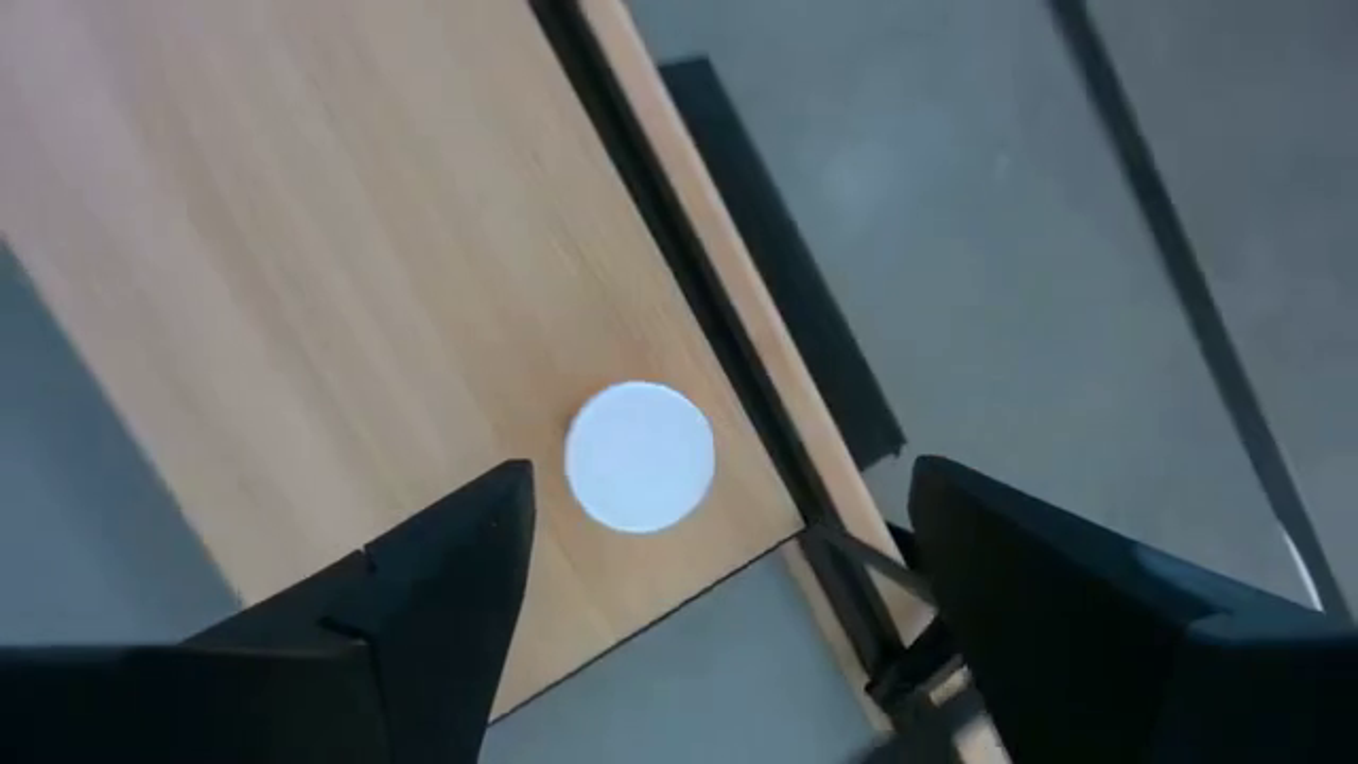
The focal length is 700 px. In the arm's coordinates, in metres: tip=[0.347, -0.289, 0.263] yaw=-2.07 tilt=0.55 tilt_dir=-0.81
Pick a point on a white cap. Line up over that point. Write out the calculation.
White cap: pixel (639, 438)
Where the gripper would land: (647, 493)
Gap right in the picture ≈ -0.002 m
Gap up in the picture ≈ 0.016 m
Picture right, in the arm's axes = (cos(yaw), sin(yaw)) = (cos(-2.07), sin(-2.07)) = (-0.479, -0.878)
Picture up, in the arm's axes = (-sin(yaw), cos(yaw)) = (0.878, -0.479)
Move = gap right × picture right + gap up × picture up = -0.002 × (-0.479, -0.878) + 0.016 × (0.878, -0.479) = (0.015, -0.006) m
New position = tip + move = (0.347, -0.289) + (0.015, -0.006) = (0.362, -0.295) m
Length of the move = √(0.015² + (-0.006)²) = 0.016 m
Lined up before moving (within 0.02 m)? 0.016 < 0.02, so yes
